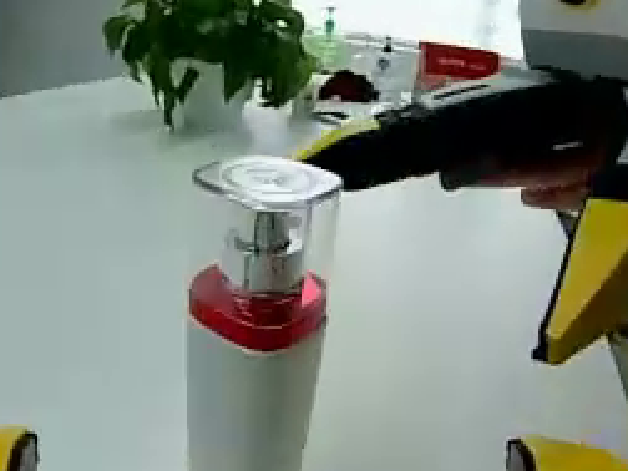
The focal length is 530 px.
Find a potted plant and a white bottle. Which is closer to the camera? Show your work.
Potted plant: at (220, 36), depth: about 82.1 cm
White bottle: at (257, 307), depth: about 15.7 cm
Depths: 15.7 < 82.1
Closer to the camera: white bottle
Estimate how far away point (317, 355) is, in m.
0.176
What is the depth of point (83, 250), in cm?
46.0
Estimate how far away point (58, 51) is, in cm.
274.4
